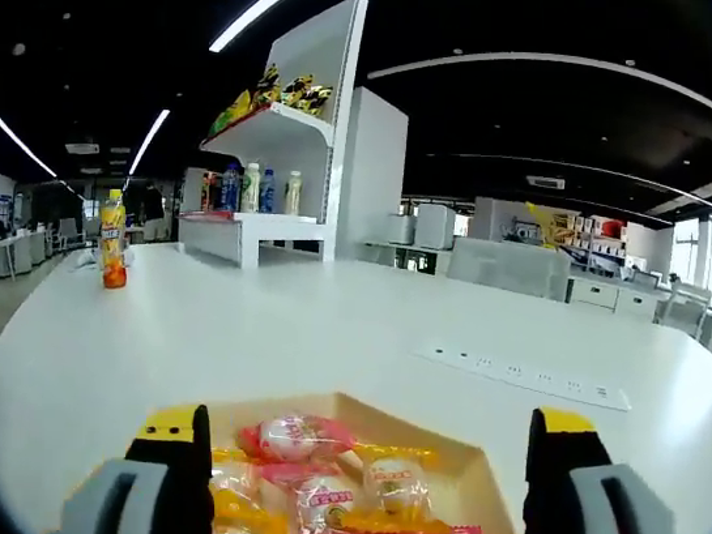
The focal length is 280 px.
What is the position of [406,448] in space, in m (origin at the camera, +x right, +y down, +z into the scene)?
(0.031, 0.114, 0.143)

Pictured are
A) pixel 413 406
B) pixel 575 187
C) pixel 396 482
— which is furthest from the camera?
pixel 575 187

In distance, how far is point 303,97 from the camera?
0.881 meters

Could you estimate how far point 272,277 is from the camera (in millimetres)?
714

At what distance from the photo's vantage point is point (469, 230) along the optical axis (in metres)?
6.476

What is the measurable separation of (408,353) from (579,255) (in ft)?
24.073

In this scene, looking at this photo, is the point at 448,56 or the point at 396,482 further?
the point at 448,56

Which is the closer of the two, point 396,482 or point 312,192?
point 396,482

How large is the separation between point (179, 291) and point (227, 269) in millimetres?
273

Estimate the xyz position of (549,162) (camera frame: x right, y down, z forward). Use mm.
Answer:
(3587, -2029, 3953)

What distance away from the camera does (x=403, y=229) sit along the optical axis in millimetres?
2591

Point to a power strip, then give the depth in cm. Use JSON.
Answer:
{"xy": [519, 368], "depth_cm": 29.0}

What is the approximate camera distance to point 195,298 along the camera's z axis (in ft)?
1.552

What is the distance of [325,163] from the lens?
989 millimetres

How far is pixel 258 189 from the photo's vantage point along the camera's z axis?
0.889m

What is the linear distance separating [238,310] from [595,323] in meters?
0.800

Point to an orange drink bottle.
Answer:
(111, 238)

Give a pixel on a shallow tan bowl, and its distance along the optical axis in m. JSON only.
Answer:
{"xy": [477, 466], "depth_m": 0.114}

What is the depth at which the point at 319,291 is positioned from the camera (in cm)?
61.4

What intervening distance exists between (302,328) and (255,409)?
231 mm
